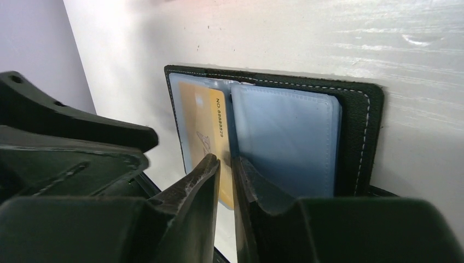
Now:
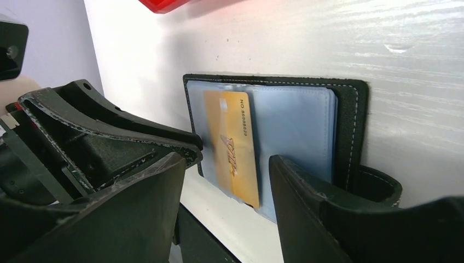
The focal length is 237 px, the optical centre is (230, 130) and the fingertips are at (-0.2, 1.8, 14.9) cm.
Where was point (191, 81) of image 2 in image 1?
[173, 73]
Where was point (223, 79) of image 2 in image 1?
[208, 73]
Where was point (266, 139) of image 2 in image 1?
[251, 145]
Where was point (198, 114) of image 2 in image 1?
[178, 108]
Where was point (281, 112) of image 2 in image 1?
[272, 118]
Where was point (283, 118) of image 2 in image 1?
[275, 126]
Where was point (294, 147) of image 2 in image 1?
[286, 160]
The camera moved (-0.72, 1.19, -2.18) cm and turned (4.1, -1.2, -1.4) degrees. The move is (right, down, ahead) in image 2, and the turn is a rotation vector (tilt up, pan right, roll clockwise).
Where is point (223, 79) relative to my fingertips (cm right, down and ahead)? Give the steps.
Match in image 1: (208, 73)
Lens distortion: small
Corrected for the turn = (208, 73) rotated by (-4.1, 1.2, 1.4) degrees = (214, 90)
Parallax in y = 90 - 79 = 11 px
Pixels from centre = 90 - 130 = -40 px
Depth = (focal length · move down - pixels from centre · move ahead) / parallax = (237 · 1.19 - (-40) · (-2.18)) / 11 = (282.03 - 87.2) / 11 = 194.83 / 11 = 17.7 cm
Right of the camera = (x - centre x) · depth / focal length = (223 - 230) · 17.7 / 237 = -0.5 cm
Down from the camera = (y - centre y) · depth / focal length = (79 - 130) · 17.7 / 237 = -3.8 cm
From the fingertips = (right, down, depth) - fingertips = (-0.5, -3.8, 17.7) - (-0.2, 1.8, 14.9) = (-0.3, -5.6, 2.8) cm
Would closing now pinch that exact spot? no
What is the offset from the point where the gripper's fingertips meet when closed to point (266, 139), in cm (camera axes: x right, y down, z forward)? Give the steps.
Match in image 1: (251, 145)
Lens distortion: small
Corrected for the turn = (251, 145) rotated by (-4.1, 1.2, 1.4) degrees = (256, 163)
Parallax in y = 163 - 139 = 24 px
Pixels from centre = 163 - 130 = 33 px
Depth = (focal length · move down - pixels from centre · move ahead) / parallax = (237 · 1.19 - 33 · (-2.18)) / 24 = (282.03 - (-71.94)) / 24 = 353.97 / 24 = 14.7 cm
Right of the camera = (x - centre x) · depth / focal length = (266 - 230) · 14.7 / 237 = 2.2 cm
Down from the camera = (y - centre y) · depth / focal length = (139 - 130) · 14.7 / 237 = 0.6 cm
From the fingertips = (right, down, depth) - fingertips = (2.2, 0.6, 14.7) - (-0.2, 1.8, 14.9) = (2.4, -1.2, -0.2) cm
Would closing now pinch that exact spot? maybe
